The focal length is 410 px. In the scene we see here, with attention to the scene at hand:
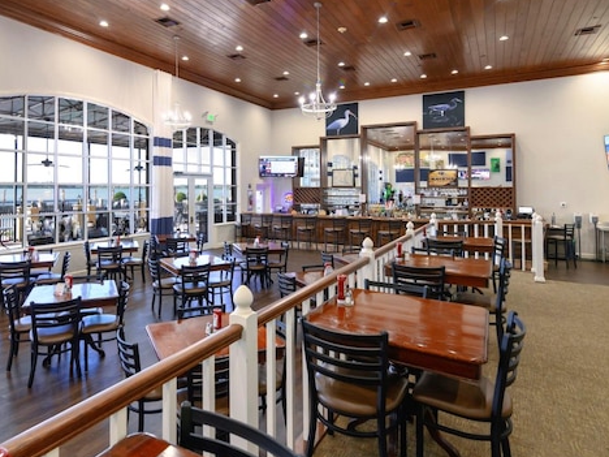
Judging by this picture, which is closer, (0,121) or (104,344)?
(104,344)

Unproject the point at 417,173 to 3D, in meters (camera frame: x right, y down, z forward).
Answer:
(3.14, -1.57, 11.97)

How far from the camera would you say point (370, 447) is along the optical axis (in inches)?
104

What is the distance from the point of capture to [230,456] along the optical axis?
1.24 metres

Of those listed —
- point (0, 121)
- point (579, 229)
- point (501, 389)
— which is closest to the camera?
point (501, 389)

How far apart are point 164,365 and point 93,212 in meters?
8.25

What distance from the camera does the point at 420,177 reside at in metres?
12.4

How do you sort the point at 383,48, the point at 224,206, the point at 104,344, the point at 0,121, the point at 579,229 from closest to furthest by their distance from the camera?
1. the point at 104,344
2. the point at 0,121
3. the point at 383,48
4. the point at 579,229
5. the point at 224,206

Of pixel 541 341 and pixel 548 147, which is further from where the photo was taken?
pixel 548 147

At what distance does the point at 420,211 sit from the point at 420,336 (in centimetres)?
1009

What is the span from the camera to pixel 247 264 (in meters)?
6.81

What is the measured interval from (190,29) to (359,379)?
741cm

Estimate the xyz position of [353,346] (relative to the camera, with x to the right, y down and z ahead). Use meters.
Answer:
(0.24, 0.60, 2.13)

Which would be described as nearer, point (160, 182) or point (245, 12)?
point (245, 12)

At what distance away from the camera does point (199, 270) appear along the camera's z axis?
5066 millimetres

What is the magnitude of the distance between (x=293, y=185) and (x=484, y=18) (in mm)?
7740

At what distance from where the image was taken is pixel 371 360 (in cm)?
221

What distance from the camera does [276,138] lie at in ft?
46.2

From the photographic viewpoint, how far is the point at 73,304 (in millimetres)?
3515

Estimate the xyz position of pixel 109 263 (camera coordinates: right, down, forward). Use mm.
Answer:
(-3557, 640, 7085)

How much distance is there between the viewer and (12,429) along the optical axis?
9.11ft

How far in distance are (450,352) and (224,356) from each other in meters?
1.27

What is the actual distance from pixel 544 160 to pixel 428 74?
11.9 ft
